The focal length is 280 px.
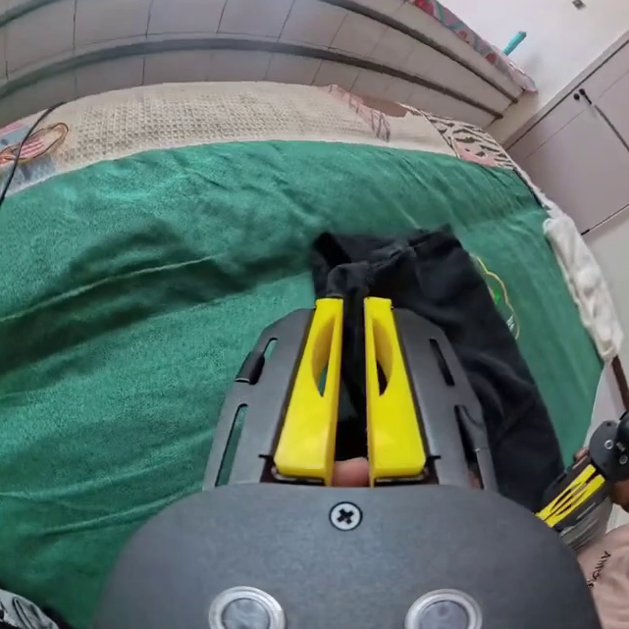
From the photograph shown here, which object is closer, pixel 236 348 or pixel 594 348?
pixel 236 348

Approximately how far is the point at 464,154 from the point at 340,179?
2.079 ft

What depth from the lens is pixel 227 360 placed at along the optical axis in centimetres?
28.2

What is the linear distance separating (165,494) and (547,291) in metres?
0.919

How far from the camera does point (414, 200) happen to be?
0.475 metres

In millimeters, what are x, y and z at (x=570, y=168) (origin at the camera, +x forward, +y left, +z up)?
(1568, -2282, 1338)

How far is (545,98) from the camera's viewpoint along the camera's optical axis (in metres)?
1.422

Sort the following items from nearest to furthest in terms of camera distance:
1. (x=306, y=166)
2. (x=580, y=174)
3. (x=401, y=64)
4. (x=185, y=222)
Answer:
(x=185, y=222) < (x=306, y=166) < (x=401, y=64) < (x=580, y=174)

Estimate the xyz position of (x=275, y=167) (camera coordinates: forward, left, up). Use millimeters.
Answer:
(373, 63, 215)

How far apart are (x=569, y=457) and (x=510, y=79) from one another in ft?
8.734

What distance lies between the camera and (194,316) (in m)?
0.291

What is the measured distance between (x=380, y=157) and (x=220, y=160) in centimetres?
31.3

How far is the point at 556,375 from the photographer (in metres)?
0.486

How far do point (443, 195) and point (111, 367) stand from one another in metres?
0.647

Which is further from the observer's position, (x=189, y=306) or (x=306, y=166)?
(x=306, y=166)

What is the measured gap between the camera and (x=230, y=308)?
307mm

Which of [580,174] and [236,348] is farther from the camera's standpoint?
[580,174]

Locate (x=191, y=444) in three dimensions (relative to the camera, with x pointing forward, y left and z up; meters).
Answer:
(0.238, 0.120, -0.123)

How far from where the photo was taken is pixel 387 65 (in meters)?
1.055

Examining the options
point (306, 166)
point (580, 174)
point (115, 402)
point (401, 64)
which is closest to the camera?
point (115, 402)

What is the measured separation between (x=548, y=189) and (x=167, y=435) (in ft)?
10.261

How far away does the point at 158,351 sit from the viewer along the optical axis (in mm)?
263

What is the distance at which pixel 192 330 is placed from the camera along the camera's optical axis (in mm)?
285
